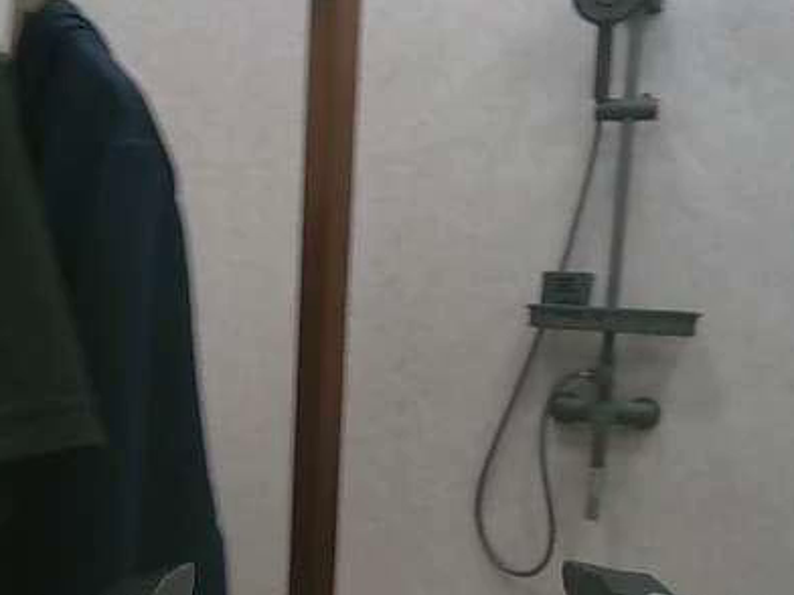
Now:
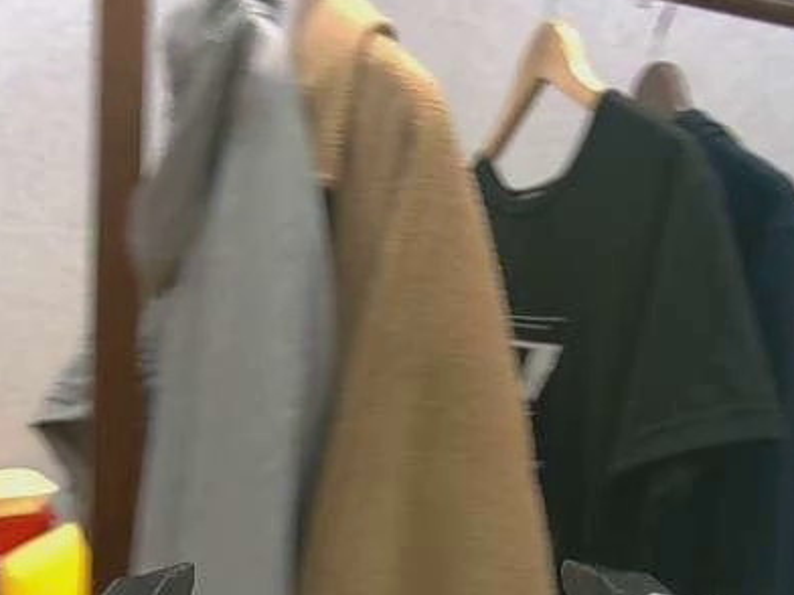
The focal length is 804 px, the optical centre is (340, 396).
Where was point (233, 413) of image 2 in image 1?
out of view
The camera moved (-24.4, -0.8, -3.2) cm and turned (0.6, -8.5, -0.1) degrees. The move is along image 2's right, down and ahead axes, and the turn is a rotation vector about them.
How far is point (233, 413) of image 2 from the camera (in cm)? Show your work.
In image 1: out of view, so can't triangulate
Estimated depth ≈ 35.6 cm
